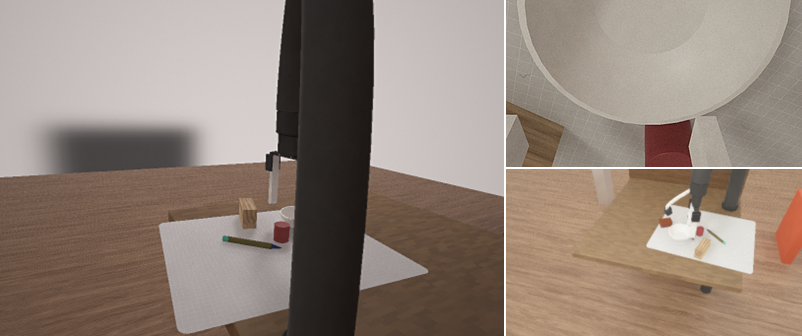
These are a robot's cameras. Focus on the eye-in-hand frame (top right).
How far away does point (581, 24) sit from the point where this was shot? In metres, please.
about 0.137 metres
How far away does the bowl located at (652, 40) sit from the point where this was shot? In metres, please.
about 0.150 metres
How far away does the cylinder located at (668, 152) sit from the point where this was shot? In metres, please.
about 0.161 metres
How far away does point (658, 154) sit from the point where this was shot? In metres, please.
about 0.162 metres
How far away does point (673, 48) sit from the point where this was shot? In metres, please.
about 0.154 metres
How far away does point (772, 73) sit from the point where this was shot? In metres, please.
about 0.172 metres
